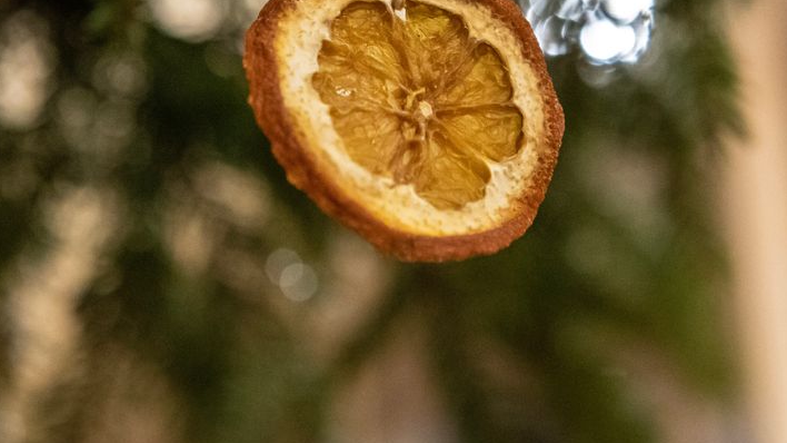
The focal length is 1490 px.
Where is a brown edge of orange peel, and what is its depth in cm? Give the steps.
Location: (326, 183)
Opposite edges: (266, 6), (530, 216)
Apparent size = √((530 - 266)² + (216 - 6)²) = 337 px
True size ≈ 5.9 cm
Depth = focal length · true size / apparent size = 1490 · 5.9 / 337 = 26.1 cm
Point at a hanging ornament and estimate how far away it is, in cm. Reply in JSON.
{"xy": [407, 88], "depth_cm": 27.3}
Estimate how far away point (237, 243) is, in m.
0.598
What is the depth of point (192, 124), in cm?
54.1
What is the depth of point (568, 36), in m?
0.442
